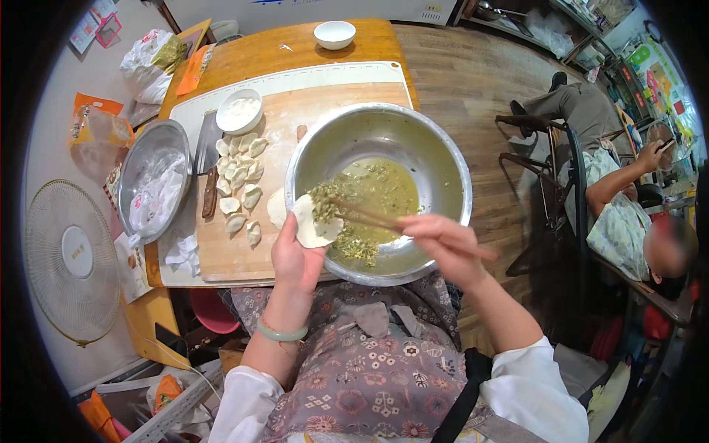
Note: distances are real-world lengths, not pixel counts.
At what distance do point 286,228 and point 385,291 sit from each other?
272 mm

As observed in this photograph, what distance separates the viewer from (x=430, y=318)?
430 mm

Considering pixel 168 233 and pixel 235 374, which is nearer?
pixel 235 374

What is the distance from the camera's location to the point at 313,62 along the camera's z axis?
1.858ft

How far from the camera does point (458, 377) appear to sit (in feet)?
0.717

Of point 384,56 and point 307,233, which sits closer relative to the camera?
point 307,233

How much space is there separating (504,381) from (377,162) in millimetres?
487

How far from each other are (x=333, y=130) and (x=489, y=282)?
377 mm

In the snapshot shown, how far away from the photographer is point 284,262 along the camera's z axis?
0.884 ft

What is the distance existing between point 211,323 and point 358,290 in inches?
26.53

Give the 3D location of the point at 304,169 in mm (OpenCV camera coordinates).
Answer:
(-119, -89, 407)

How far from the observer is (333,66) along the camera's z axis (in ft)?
1.875

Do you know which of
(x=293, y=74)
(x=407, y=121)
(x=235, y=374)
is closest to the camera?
(x=235, y=374)

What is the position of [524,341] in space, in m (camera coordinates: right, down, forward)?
(0.228, 0.181, 0.236)

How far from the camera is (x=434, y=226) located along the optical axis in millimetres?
242

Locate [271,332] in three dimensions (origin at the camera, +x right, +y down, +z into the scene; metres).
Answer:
(-0.131, 0.155, 0.259)

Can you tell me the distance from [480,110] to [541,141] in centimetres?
57.7

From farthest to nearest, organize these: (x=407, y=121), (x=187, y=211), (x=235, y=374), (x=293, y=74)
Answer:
(x=293, y=74) > (x=187, y=211) > (x=407, y=121) > (x=235, y=374)

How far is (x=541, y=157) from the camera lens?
4.163 feet

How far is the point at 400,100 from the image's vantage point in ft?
1.819

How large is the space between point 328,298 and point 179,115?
0.755m

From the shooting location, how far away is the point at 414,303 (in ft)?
1.459

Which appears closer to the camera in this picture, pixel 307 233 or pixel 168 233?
pixel 307 233
